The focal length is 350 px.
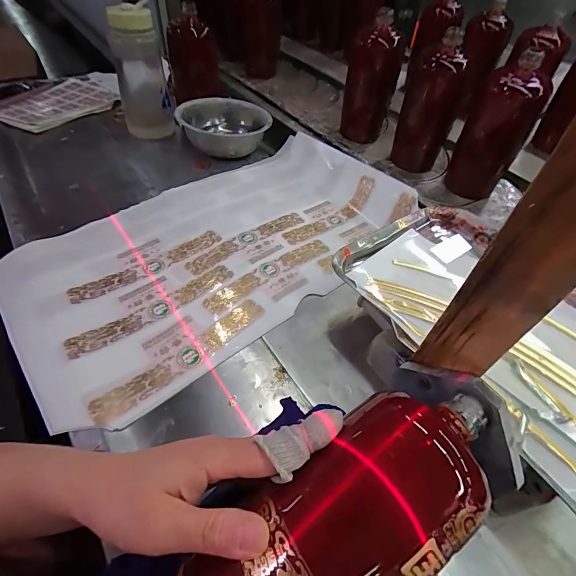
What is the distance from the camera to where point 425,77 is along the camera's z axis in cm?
50.6

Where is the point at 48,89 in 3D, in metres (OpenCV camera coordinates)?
(-0.464, -0.384, 0.671)

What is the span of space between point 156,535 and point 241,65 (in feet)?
3.015

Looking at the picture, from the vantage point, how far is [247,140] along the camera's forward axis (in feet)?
1.842

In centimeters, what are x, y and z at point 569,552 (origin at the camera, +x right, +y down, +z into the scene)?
(21.9, 20.6, 27.0)

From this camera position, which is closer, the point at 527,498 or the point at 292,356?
the point at 527,498

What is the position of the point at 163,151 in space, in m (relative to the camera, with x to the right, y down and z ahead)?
(-0.220, -0.242, 0.614)

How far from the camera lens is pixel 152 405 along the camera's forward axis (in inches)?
12.31

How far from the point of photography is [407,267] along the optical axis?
375mm

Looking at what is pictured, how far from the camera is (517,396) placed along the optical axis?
0.282m

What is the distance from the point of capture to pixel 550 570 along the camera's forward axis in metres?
0.260

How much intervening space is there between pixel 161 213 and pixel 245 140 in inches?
7.27

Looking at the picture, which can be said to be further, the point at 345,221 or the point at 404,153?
the point at 404,153

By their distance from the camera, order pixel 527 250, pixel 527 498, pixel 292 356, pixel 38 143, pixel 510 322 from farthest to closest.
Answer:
pixel 38 143, pixel 292 356, pixel 527 498, pixel 510 322, pixel 527 250

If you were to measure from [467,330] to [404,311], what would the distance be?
0.422 ft

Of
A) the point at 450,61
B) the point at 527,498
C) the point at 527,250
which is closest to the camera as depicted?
the point at 527,250

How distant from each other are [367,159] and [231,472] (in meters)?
0.535

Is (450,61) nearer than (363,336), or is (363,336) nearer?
(363,336)

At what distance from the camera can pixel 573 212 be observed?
0.470 ft

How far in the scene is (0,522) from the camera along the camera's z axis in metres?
0.205

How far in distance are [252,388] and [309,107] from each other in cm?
63.8

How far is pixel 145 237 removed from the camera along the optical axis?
0.450 metres

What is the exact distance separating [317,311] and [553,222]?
0.274m
